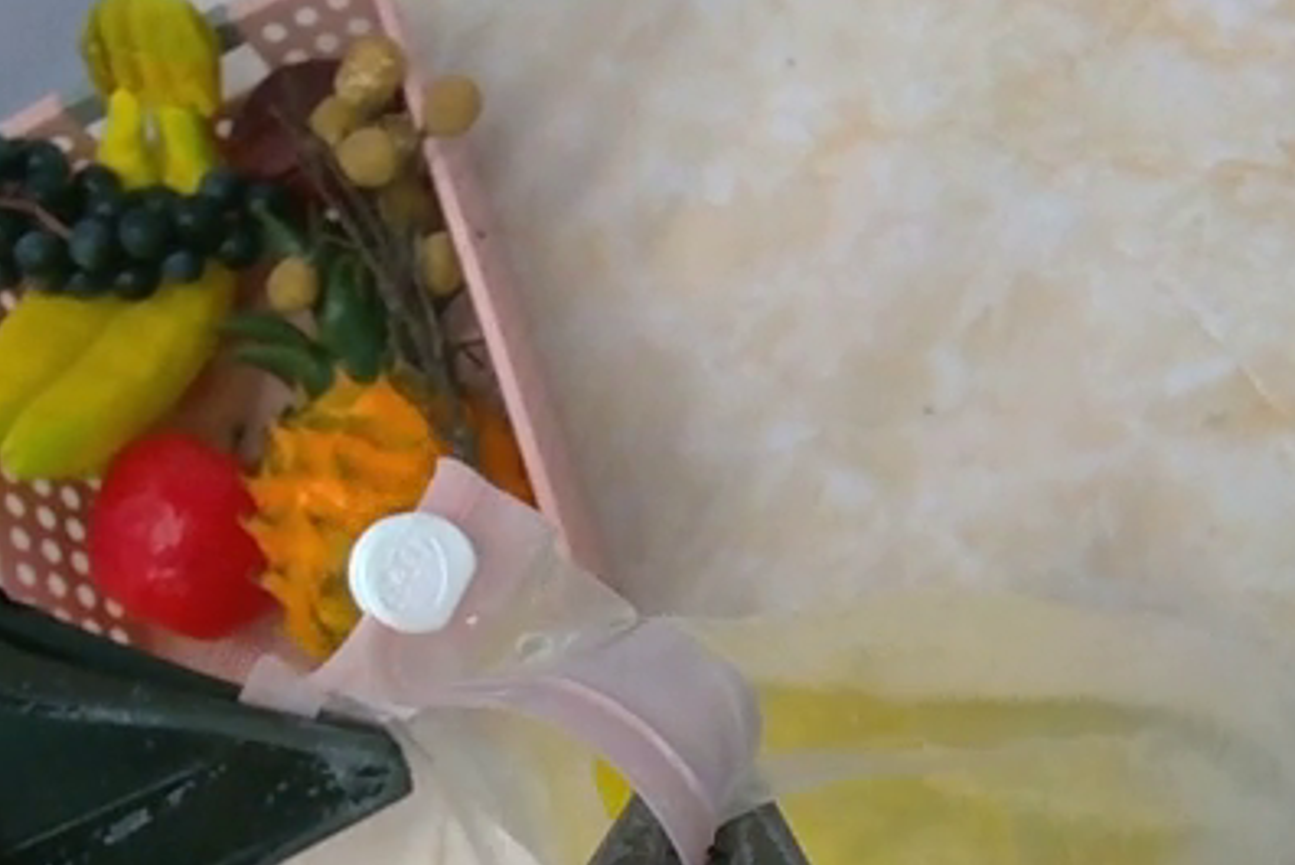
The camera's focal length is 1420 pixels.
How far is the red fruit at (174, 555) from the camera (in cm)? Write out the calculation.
Physical size: about 7.4 cm
Edge pixels: (152, 436), (189, 635)
Apparent size = sqrt((189 - 152)^2 + (635 - 436)^2) = 202 px
Distance = focal length * physical size / apparent size = 1420 * 7.4 / 202 = 52.0 cm
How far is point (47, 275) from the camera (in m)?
0.524
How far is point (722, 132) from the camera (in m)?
0.577
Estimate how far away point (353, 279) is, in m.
0.515
